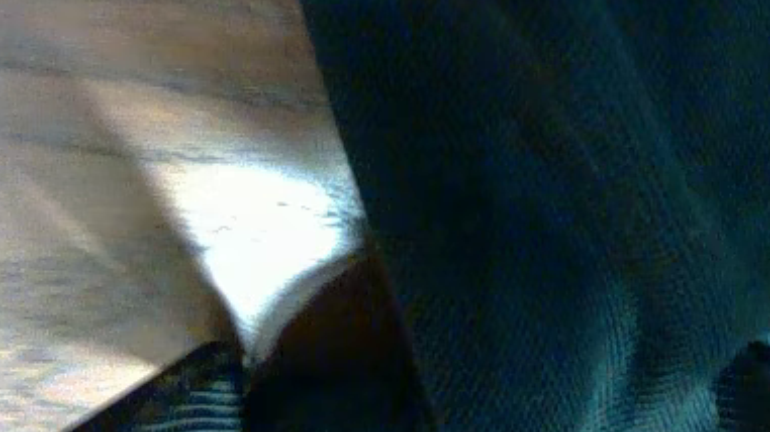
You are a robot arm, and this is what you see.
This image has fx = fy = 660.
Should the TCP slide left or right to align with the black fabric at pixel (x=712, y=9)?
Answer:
Right.
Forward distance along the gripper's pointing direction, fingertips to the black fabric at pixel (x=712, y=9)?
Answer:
11 millimeters.
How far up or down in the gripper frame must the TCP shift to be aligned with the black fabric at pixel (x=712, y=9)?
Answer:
Up by 51 millimeters.
